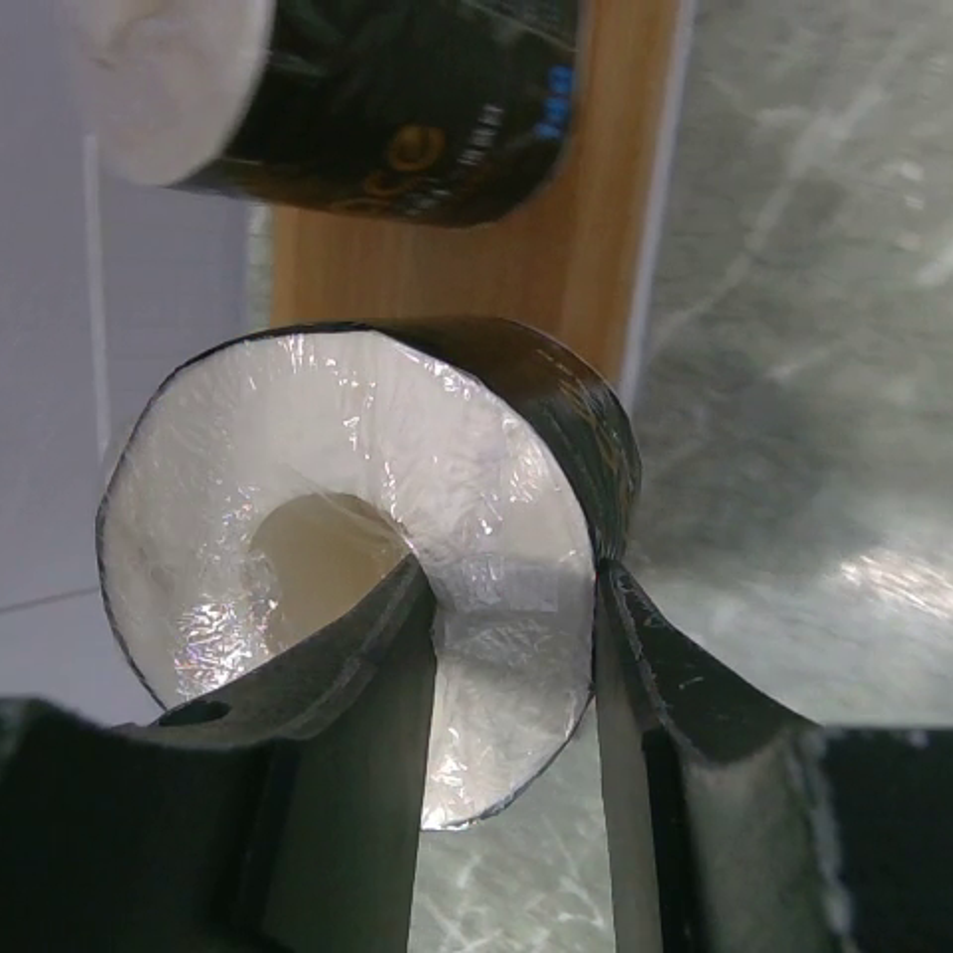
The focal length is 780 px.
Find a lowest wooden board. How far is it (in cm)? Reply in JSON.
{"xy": [552, 269], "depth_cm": 24.5}
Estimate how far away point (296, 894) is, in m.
0.07
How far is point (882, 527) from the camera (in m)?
0.20
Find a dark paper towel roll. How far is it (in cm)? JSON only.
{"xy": [417, 110], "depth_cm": 18.6}
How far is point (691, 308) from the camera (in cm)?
22.8
